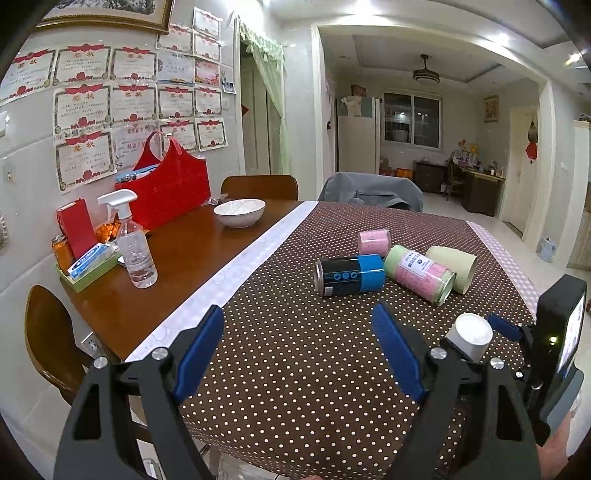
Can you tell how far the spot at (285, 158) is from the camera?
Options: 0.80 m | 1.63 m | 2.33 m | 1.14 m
2.33 m
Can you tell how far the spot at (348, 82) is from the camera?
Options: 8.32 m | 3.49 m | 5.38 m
3.49 m
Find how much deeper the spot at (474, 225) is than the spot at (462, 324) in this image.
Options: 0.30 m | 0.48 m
0.48 m
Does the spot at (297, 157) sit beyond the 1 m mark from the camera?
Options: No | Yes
Yes
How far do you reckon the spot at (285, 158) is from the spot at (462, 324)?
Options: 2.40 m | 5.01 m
2.40 m
